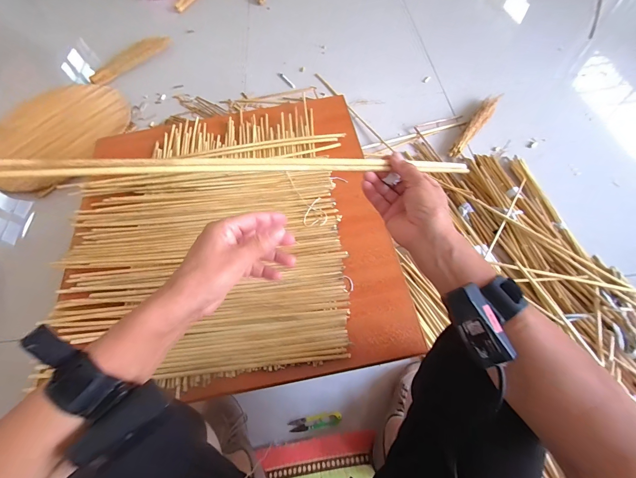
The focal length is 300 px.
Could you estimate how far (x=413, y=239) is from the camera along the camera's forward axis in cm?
33.6

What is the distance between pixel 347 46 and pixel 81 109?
1.210 meters

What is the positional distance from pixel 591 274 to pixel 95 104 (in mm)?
1894

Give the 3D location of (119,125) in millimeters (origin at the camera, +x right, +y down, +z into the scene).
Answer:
(-830, -471, 1232)

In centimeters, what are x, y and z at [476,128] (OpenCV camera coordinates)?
(56.4, -39.3, 105.3)

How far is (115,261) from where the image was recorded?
2.113 feet

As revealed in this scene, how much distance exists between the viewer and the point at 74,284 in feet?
2.032

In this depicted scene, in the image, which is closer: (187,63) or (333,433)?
(333,433)

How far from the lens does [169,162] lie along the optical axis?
0.334 m

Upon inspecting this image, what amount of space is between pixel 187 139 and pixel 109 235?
0.317 meters

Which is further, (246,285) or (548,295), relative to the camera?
(548,295)

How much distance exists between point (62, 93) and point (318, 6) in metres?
1.322

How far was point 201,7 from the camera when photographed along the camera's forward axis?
5.342 ft

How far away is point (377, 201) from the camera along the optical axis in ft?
1.303

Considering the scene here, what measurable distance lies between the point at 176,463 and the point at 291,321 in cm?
25.3

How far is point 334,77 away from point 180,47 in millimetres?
784

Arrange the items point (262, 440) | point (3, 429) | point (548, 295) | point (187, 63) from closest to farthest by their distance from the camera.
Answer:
point (3, 429) < point (262, 440) < point (548, 295) < point (187, 63)

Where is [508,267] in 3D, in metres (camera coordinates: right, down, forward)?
(0.518, 0.078, 0.803)

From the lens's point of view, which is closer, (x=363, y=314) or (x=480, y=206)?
(x=363, y=314)

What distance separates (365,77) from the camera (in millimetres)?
1282

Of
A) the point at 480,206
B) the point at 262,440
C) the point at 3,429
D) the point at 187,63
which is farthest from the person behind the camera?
the point at 187,63

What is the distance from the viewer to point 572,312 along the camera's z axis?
0.783 meters

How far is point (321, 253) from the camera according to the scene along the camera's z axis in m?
0.606
